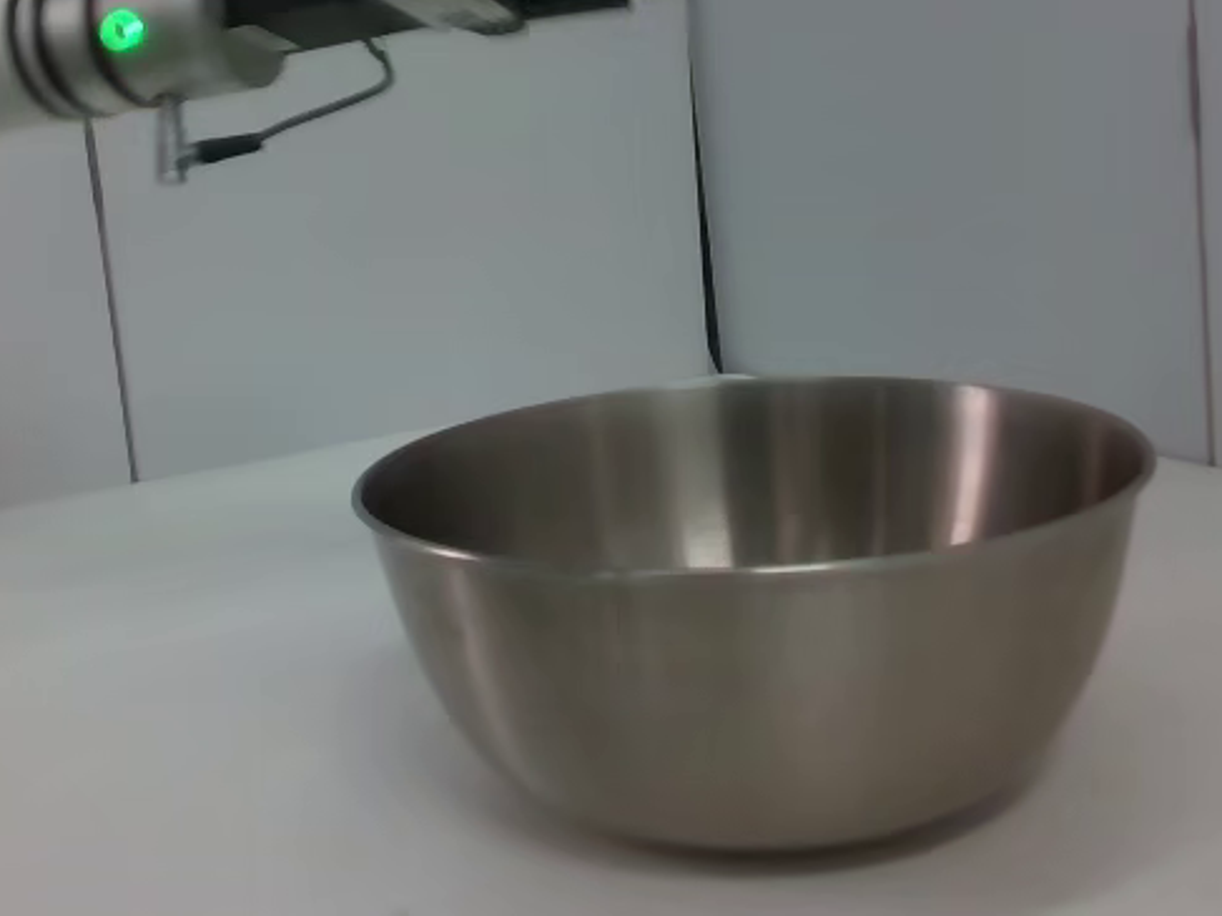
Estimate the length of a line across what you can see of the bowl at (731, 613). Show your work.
Physical size ≈ 17.9 cm
Opposite edges: (402, 614), (1110, 614)
Apparent size = 1110 − 402 = 708 px
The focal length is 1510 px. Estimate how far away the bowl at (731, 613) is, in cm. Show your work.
Distance = focal length × physical size ÷ apparent size = 1510 × 17.9 ÷ 708 = 38.2 cm
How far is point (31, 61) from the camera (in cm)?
57.9
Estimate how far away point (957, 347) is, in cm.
85.7
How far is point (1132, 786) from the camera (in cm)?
40.9
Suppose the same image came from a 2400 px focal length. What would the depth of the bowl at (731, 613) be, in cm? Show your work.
Distance = focal length × physical size ÷ apparent size = 2400 × 17.9 ÷ 708 = 60.7 cm
